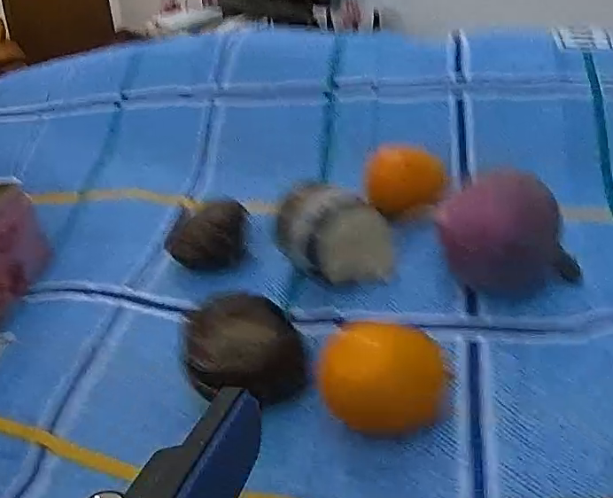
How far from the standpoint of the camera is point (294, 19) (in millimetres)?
1722

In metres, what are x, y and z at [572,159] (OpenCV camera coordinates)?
(0.138, -0.048, 0.258)

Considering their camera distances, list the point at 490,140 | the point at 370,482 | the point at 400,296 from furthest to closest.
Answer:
the point at 490,140 > the point at 400,296 > the point at 370,482

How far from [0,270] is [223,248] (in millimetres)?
126

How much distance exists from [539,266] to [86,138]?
0.305 meters

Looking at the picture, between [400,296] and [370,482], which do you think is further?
[400,296]

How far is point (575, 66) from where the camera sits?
268mm

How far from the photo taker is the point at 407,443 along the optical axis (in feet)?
0.537

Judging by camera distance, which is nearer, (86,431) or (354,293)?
(86,431)

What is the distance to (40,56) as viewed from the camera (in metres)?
3.813

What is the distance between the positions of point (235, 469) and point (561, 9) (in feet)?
4.340

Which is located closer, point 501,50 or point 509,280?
point 509,280

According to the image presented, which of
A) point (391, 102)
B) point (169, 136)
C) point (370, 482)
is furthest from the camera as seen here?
point (169, 136)

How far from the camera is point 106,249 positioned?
280 mm

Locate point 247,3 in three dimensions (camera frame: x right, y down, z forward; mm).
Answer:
(-272, -955, 1993)

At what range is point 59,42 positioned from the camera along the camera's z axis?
385.7 cm

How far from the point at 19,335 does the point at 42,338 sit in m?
0.018

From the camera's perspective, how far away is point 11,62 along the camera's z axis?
9.383ft

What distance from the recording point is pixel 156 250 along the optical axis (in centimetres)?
27.3

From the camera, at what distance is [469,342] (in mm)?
192

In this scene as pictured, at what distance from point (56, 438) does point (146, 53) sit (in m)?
0.282

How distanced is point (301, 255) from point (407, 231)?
2.31 inches

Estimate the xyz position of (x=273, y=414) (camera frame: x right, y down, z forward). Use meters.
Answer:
(-0.013, 0.057, 0.183)
